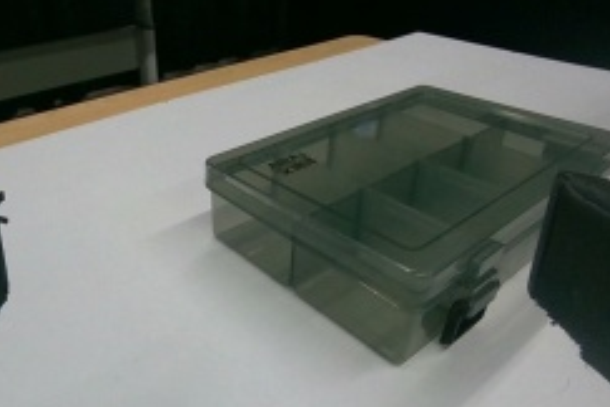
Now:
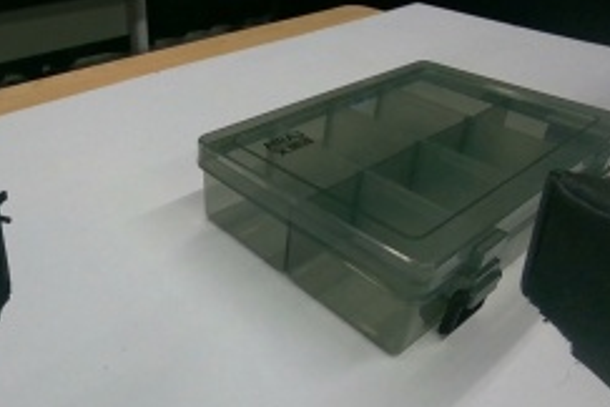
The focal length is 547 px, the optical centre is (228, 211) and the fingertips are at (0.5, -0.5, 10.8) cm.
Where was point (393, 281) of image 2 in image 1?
[395, 292]
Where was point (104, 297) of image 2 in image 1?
[115, 313]
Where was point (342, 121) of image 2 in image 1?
[344, 143]
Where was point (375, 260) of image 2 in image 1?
[376, 272]
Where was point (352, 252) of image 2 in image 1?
[356, 266]
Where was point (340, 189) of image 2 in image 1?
[342, 206]
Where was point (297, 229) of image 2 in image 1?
[302, 245]
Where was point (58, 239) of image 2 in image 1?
[71, 260]
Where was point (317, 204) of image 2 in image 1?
[320, 220]
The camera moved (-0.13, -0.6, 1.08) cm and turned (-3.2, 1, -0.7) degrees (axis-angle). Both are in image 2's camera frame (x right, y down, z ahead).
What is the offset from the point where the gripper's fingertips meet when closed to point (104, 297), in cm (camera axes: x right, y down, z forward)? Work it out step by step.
Match in image 1: (115, 313)
Lens distortion: small
Without the rotation = (115, 313) rotated by (3.2, -1, 0.7) degrees = (105, 281)
Shift in y = 281 − 297 = -16 px
Pixels from centre = 281 − 211 = 70 px
Depth = (focal length × move down − pixels from centre × move ahead) / shift = (547 × (-0.6) − 70 × 1.08) / (-16) = (-328.2 − 75.6) / (-16) = -403.8 / (-16) = 25.2 cm
Right of the camera = (x − centre x) × depth / focal length = (104 − 228) × 25.2 / 547 = -5.7 cm
Down from the camera = (y − centre y) × depth / focal length = (297 − 211) × 25.2 / 547 = 4.0 cm
Offset = (right, down, depth) − fingertips = (-5.7, 4.0, 25.2) − (0.5, -0.5, 10.8) = (-6.2, 4.5, 14.4) cm
Would the fingertips close on that exact spot? no
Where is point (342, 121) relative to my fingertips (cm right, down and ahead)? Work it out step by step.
Match in image 1: (344, 143)
Lens distortion: small
Without the rotation = (344, 143) rotated by (3.2, -1, 0.7) degrees = (336, 113)
Shift in y = 113 − 121 = -8 px, too small to triangulate
Estimated depth ≈ 32.0 cm
Right of the camera = (x − centre x) × depth / focal length = (342 − 228) × 32.0 / 547 = 6.7 cm
Down from the camera = (y − centre y) × depth / focal length = (121 − 211) × 32.0 / 547 = -5.3 cm
Offset = (right, down, depth) − fingertips = (6.7, -5.3, 32.0) − (0.5, -0.5, 10.8) = (6.2, -4.8, 21.2) cm
Would the fingertips close on that exact spot? no
